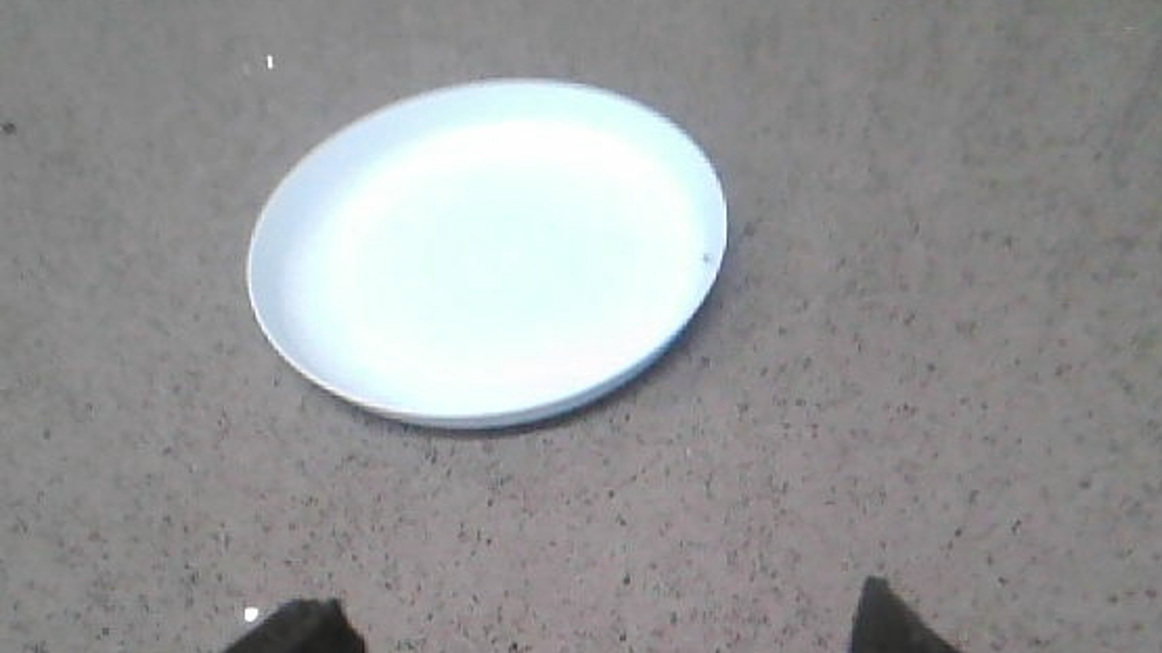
[request] Depth reading at the plate?
[A] 179 mm
[B] 414 mm
[C] 272 mm
[D] 118 mm
[reply] B
[request] Give me the width of the plate, please.
[A] 335 mm
[B] 182 mm
[C] 617 mm
[reply] B
